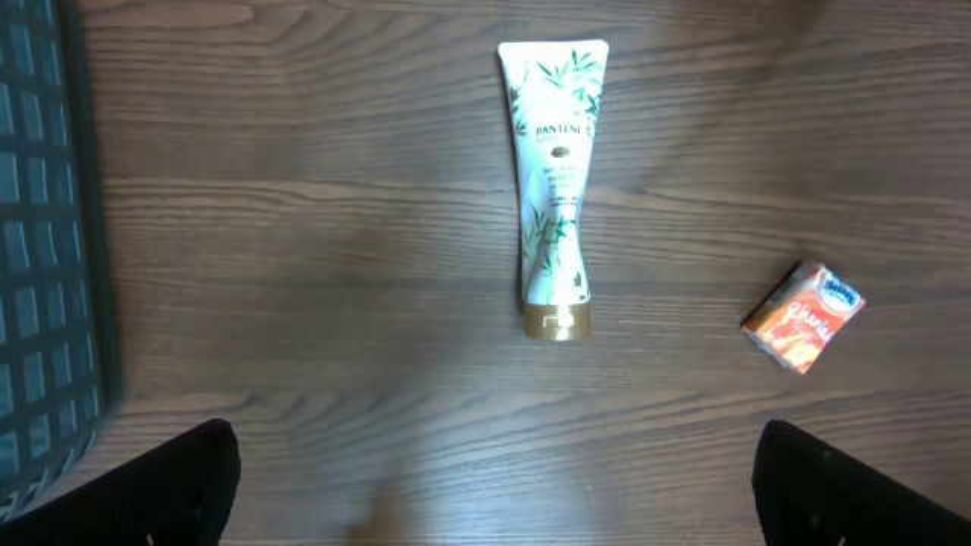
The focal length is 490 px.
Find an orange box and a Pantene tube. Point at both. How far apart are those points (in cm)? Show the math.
Orange box: at (807, 310), depth ≈ 36.0 cm
Pantene tube: at (551, 69), depth ≈ 34.4 cm
Gap in the image plane ≈ 25.6 cm
Depth gap = 36.0 − 34.4 = 1.6 cm
Distance = √(gap in the image plane² + depth gap²) = √(25.6² + 1.6²) = 25.6 cm
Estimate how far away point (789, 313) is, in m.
0.365
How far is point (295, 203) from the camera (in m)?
0.365
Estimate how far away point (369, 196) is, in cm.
36.8
